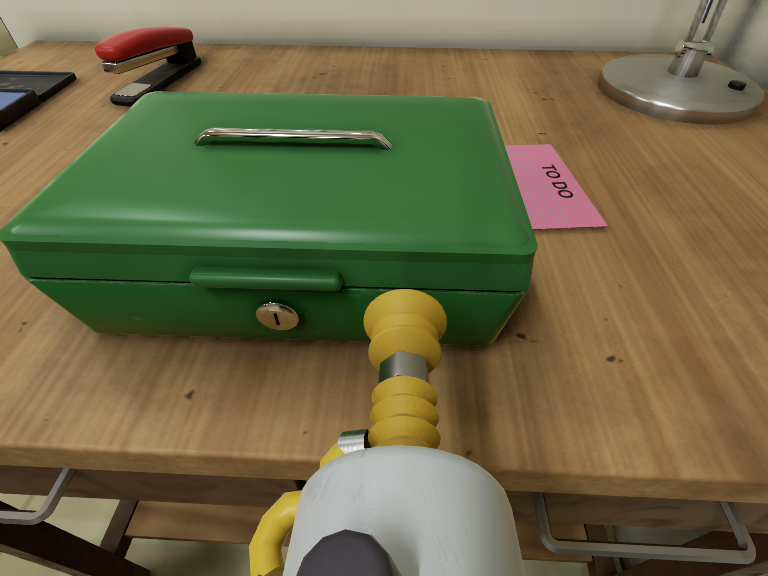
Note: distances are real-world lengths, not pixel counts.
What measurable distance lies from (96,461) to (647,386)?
28.9cm

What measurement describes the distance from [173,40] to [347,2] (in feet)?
0.772

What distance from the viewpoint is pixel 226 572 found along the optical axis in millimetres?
872

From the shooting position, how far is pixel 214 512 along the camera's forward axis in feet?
2.644

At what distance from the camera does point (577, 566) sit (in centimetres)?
88.2

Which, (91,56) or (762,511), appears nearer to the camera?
(762,511)

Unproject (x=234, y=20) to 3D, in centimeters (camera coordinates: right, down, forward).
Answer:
(-21.4, -38.2, 59.1)

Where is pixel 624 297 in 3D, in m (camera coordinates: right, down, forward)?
(0.155, 0.006, 0.266)

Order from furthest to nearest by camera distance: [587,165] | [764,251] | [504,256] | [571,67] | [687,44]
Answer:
[571,67] → [687,44] → [587,165] → [764,251] → [504,256]

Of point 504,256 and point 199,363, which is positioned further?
point 199,363

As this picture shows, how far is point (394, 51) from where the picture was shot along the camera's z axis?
0.590 metres

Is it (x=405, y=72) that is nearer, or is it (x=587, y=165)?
(x=587, y=165)

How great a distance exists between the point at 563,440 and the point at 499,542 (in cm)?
16.1

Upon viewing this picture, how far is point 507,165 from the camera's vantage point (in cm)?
22.9

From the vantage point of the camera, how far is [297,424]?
207 millimetres

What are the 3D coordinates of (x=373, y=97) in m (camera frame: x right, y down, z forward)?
(-0.007, -0.129, 0.280)

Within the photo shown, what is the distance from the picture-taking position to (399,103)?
0.896 ft

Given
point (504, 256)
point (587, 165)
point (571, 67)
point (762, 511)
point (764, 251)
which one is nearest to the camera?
point (504, 256)

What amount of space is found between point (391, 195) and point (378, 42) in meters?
0.510

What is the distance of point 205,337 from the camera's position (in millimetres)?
243

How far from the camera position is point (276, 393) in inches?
8.60

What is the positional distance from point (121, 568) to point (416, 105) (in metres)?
0.966

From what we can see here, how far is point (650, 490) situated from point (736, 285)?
0.161 metres
